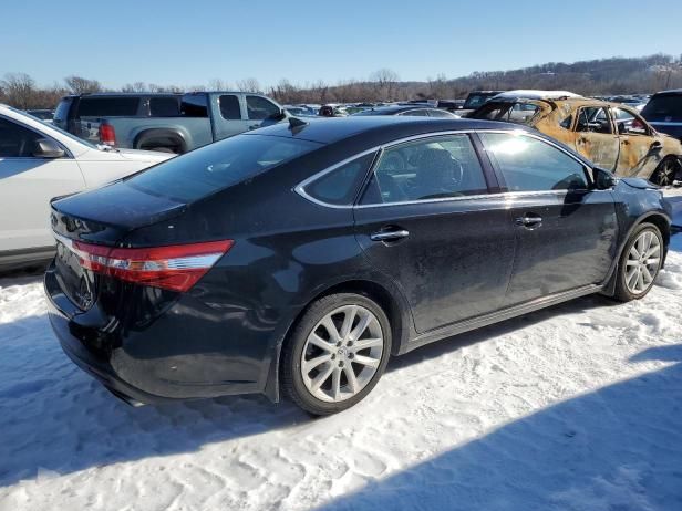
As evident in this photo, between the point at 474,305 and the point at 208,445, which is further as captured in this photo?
the point at 474,305

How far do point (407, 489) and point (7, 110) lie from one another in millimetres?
4941

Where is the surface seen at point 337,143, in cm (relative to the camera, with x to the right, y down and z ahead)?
(-2, -64, 302)

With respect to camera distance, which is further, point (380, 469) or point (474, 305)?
point (474, 305)

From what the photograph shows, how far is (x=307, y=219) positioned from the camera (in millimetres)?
2723

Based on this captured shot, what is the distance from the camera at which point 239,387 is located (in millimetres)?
2661

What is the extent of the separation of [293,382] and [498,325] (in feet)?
6.62

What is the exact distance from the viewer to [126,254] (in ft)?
7.82

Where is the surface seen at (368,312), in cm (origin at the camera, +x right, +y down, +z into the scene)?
(15, 32, 296)

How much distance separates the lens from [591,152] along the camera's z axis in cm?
851

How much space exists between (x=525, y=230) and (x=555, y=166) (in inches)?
27.8

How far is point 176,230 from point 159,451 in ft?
3.77

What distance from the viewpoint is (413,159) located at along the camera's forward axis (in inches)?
129

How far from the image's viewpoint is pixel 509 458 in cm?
261

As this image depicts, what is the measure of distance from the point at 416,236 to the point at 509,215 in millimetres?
813

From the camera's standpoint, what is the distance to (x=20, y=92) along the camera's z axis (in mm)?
37370

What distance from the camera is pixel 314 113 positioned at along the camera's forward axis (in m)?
27.2

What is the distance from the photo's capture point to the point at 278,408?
121 inches

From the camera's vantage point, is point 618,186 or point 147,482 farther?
point 618,186

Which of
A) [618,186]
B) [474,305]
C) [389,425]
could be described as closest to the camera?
[389,425]

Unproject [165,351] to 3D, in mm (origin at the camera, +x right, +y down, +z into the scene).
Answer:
(-805, 439, 2440)

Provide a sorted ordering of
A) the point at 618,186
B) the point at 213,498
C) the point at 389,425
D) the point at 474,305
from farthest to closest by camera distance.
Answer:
1. the point at 618,186
2. the point at 474,305
3. the point at 389,425
4. the point at 213,498

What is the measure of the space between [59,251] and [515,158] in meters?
2.96
